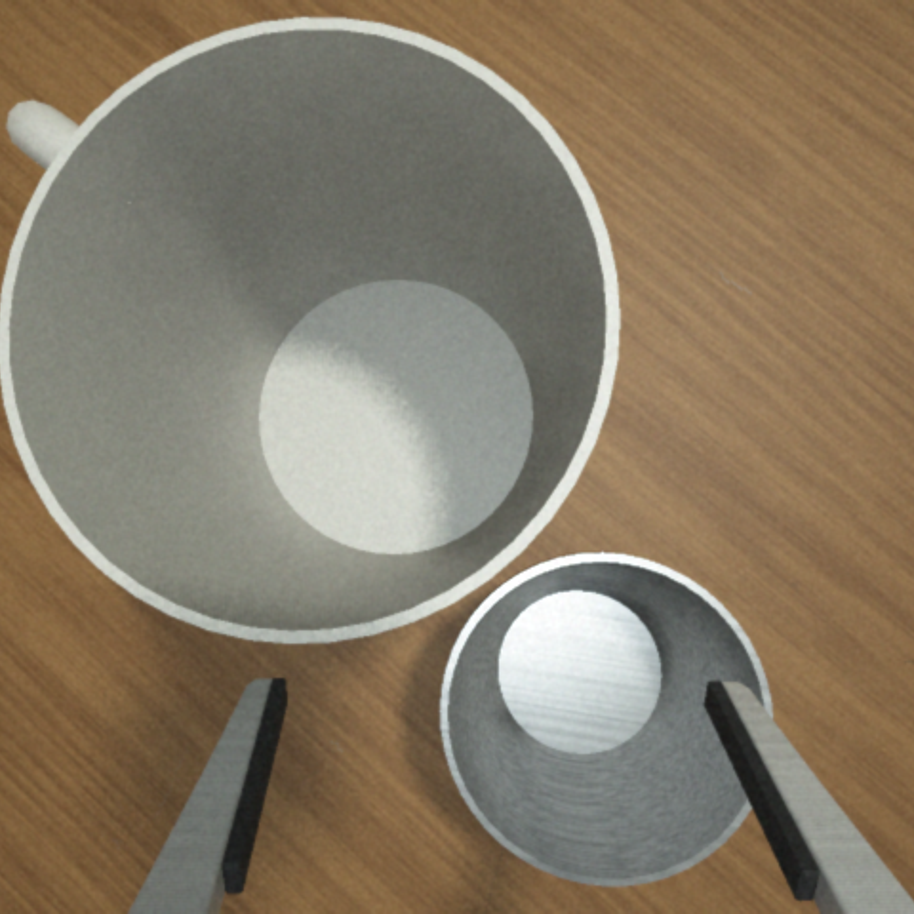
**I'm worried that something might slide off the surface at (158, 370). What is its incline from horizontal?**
88 degrees

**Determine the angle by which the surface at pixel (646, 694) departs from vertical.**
89 degrees

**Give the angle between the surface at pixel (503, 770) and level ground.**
74 degrees

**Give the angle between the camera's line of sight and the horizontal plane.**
85 degrees

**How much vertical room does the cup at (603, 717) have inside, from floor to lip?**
49 millimeters

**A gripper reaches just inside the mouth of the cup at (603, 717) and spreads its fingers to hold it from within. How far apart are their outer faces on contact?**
67 millimeters

